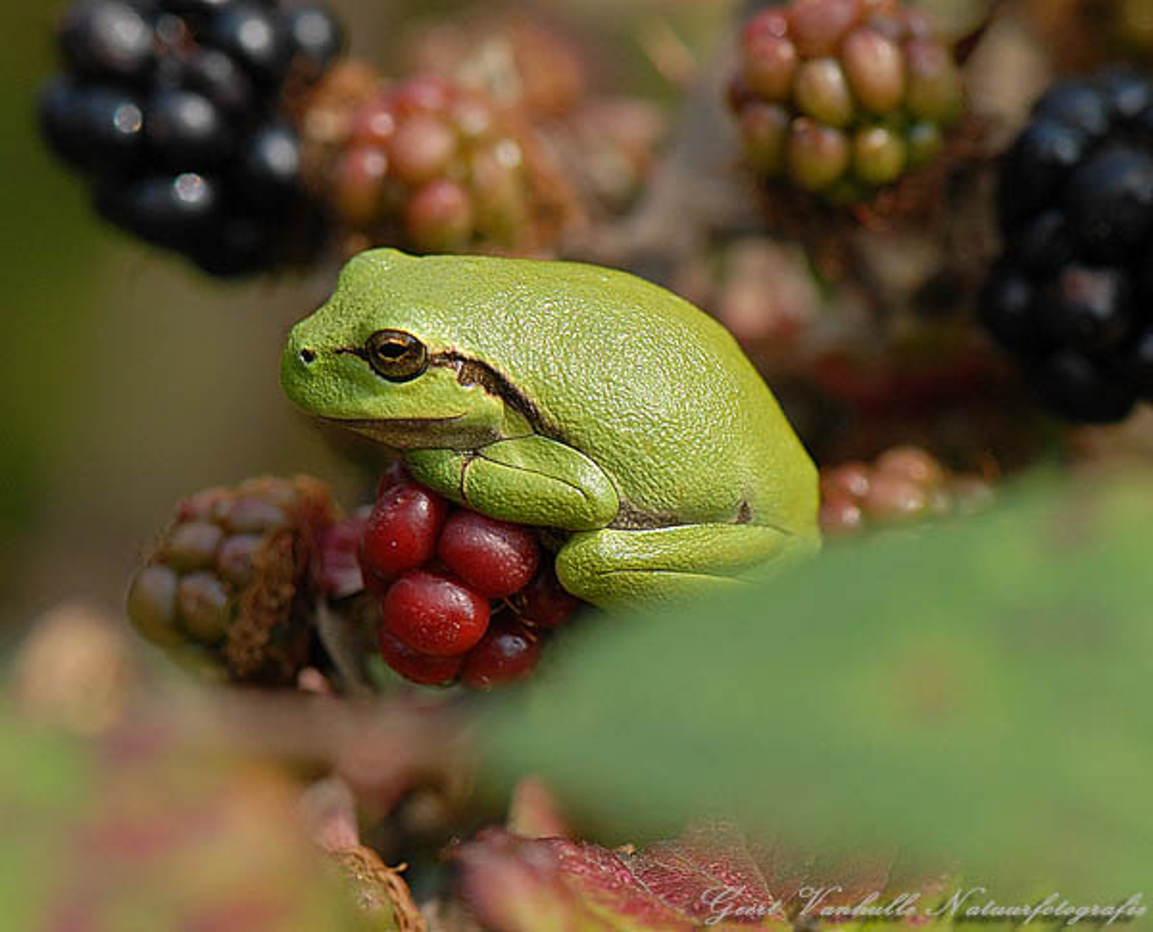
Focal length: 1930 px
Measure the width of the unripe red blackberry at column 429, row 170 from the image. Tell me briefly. 1.3 centimetres wide.
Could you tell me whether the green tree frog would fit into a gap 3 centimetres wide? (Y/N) Y.
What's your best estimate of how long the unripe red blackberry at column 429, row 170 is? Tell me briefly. around 2.0 centimetres
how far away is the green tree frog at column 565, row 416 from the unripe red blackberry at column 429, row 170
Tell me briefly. Roughly 3.9 centimetres in a straight line.
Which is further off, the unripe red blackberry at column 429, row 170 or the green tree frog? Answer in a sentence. I think the unripe red blackberry.
